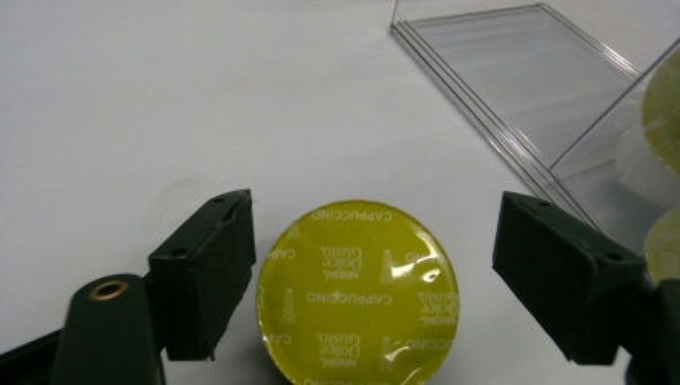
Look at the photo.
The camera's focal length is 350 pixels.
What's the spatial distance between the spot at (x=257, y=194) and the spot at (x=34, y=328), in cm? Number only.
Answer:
11.2
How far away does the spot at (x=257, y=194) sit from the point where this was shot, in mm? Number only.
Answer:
198
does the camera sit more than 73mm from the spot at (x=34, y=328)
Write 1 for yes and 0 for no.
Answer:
1
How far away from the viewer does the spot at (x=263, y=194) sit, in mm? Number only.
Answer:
198
